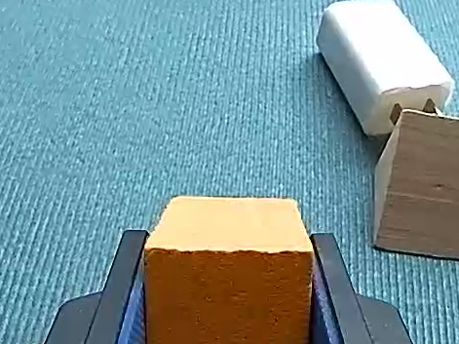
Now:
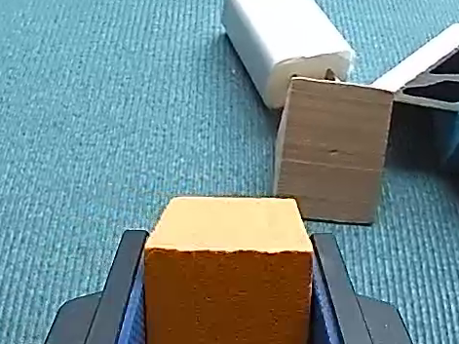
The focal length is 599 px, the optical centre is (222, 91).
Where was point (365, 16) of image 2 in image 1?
[451, 40]
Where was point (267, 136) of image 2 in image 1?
[366, 165]
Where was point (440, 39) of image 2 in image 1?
out of view
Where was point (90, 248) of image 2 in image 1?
hidden
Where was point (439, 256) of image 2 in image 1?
out of view
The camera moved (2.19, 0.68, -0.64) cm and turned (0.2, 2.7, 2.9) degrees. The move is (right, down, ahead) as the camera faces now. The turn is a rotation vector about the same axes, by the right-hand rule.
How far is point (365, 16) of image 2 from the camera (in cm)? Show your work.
Same point in image 1: (451, 40)
Lens distortion: too large to triangulate
Depth ≈ 23.4 cm
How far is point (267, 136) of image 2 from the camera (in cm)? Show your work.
Same point in image 1: (366, 165)
Lens distortion: small
Without the rotation = (366, 165) rotated by (-0.2, -2.7, -2.9) degrees = (340, 160)
Parallax in x = 340 - 267 = 73 px
Pixels from centre = 340 - 222 = 118 px
Depth = (focal length * move right - pixels from centre * move ahead) / parallax = (599 * 2.19 - 118 * (-0.64)) / 73 = (1311.81 - (-75.52)) / 73 = 1387.33 / 73 = 19.0 cm
